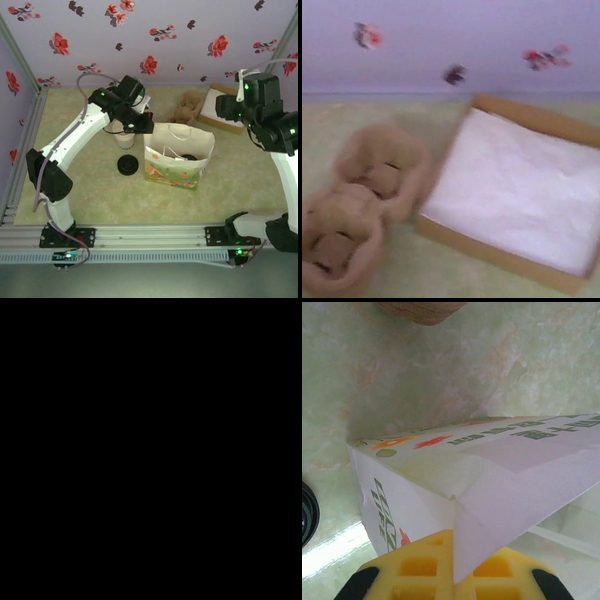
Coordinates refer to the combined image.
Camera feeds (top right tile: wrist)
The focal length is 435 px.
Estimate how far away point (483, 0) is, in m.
0.563
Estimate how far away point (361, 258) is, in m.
0.452
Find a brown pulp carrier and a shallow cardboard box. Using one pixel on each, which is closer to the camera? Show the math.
Brown pulp carrier: at (340, 220), depth ≈ 49.7 cm
Shallow cardboard box: at (525, 191), depth ≈ 55.6 cm
Compare the depths: 49.7 < 55.6
Answer: brown pulp carrier
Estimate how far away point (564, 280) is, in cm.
48.6
